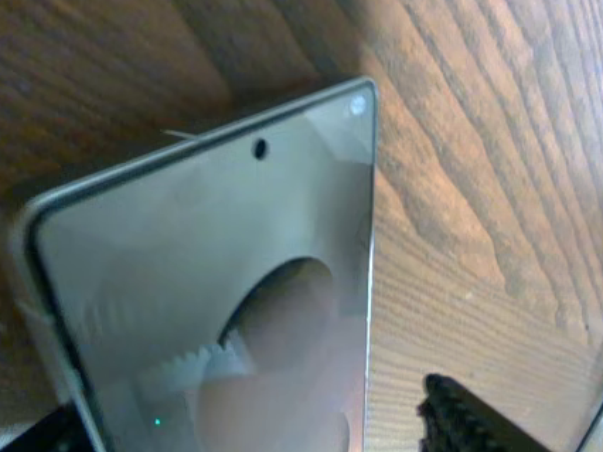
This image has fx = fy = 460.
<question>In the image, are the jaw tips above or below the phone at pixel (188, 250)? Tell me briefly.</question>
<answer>The jaw tips appear below the phone at pixel (188, 250) in the image.</answer>
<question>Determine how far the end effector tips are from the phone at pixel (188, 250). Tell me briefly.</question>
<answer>Right now, the phone at pixel (188, 250) is 4.0 centimetres from the gripper tips.</answer>
